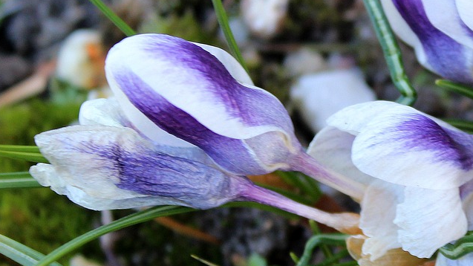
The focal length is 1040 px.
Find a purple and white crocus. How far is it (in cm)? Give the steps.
Position in the image: (147, 170)
Opposite edges: (36, 142), (356, 218)
Size in pixels = √((356 - 36)² + (218 - 142)²) = 329 px
Real size ≈ 6.2 cm
Distance = focal length · real size / size in pixels = 1040 · 6.2 / 329 = 19.6 cm
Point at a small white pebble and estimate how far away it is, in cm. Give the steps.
Position in the image: (329, 94)
Opposite edges: (293, 105), (366, 82)
Size in pixels = √((366 - 293)² + (105 - 82)²) = 77 px
Real size ≈ 2.0 cm
Distance = focal length · real size / size in pixels = 1040 · 2.0 / 77 = 27.0 cm
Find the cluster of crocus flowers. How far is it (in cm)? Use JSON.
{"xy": [359, 156], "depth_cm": 19.3}
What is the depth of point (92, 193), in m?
0.20
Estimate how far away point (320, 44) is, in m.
0.30
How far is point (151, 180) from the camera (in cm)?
19.7
